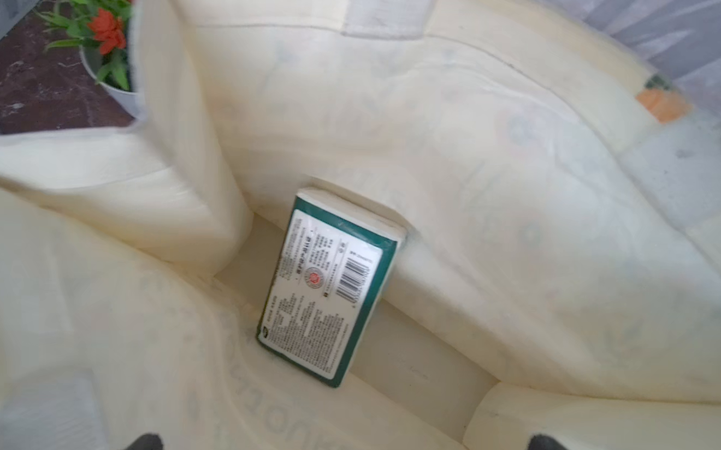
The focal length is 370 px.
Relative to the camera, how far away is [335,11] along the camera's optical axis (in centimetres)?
18.0

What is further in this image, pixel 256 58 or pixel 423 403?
pixel 423 403

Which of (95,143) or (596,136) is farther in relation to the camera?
(596,136)

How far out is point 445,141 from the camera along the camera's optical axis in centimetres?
25.4

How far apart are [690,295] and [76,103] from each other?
0.596m

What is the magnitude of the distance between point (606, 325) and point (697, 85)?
0.249m

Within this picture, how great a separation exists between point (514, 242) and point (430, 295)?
0.428ft

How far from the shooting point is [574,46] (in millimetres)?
189

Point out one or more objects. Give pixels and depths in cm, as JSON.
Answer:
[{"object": "canvas bag", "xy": [538, 229], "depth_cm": 21.5}]

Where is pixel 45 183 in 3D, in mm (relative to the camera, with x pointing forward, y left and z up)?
(125, 112, 14)

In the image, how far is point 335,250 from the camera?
0.955 ft

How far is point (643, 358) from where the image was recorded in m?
0.184

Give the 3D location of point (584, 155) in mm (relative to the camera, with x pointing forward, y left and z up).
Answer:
(190, -110, 32)

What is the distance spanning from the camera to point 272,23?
0.574 ft

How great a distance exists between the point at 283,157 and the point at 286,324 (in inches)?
5.26

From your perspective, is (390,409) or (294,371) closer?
(294,371)

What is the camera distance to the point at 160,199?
16.2 centimetres

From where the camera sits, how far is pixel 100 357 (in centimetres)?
13.9
